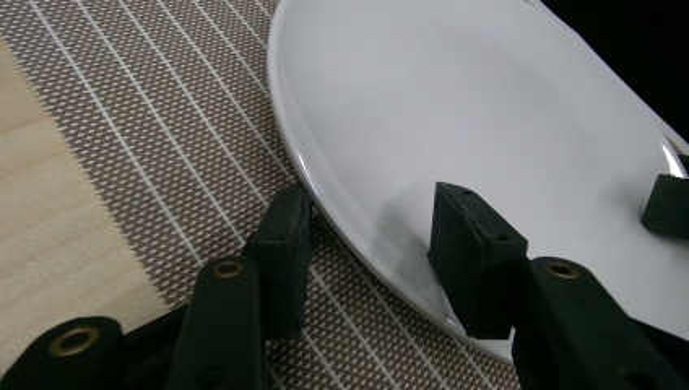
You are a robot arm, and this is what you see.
- the plate at column 489, row 122 depth from viewpoint: 16 centimetres
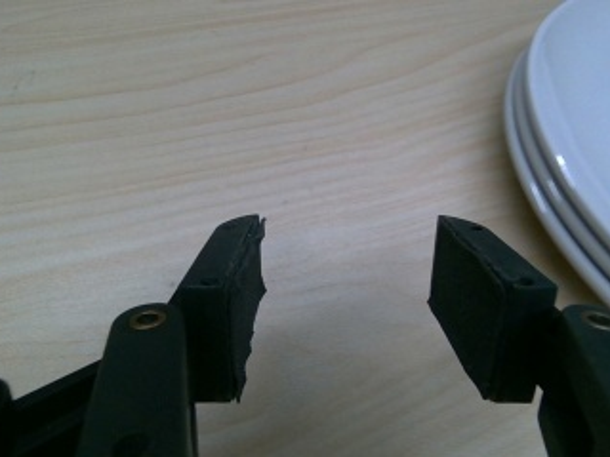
- point column 389, row 153 depth from viewpoint: 17 centimetres
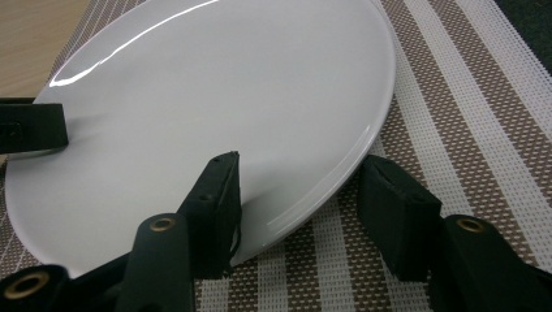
- point column 27, row 261 depth from viewpoint: 13 centimetres
